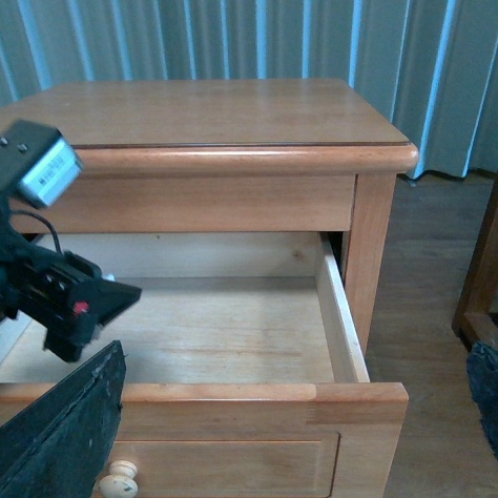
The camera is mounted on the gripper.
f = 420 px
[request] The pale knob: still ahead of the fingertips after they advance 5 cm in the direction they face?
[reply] yes
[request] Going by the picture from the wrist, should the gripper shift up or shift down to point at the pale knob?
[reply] down
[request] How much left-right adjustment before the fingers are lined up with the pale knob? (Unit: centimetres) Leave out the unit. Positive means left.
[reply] 9.6
